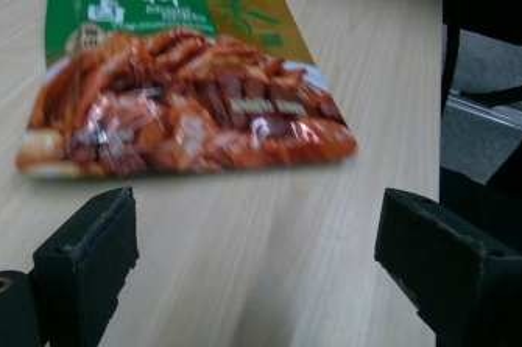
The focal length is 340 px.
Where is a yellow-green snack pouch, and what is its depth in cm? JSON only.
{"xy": [183, 92], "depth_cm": 17.5}
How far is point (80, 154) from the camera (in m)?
0.15
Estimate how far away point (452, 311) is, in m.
0.07
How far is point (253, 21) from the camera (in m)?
0.23
